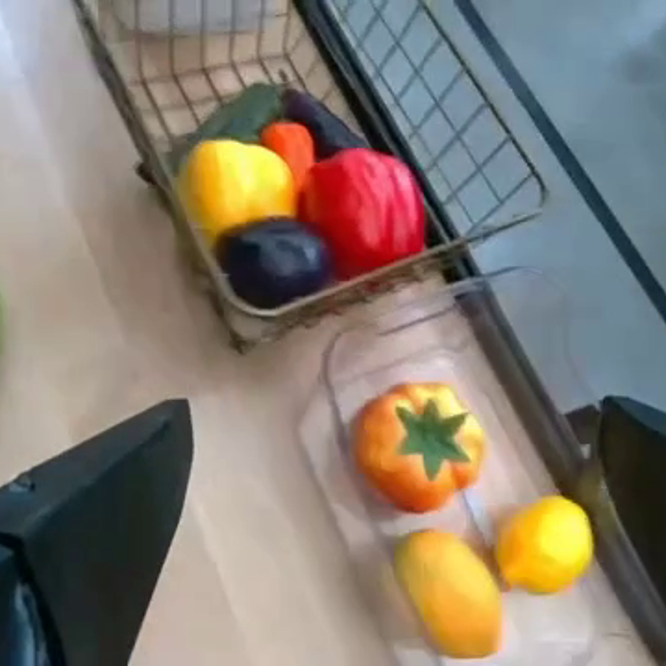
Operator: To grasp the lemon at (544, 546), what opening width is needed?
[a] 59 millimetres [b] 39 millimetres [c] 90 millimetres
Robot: a
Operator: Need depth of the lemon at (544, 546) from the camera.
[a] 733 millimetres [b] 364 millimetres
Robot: b
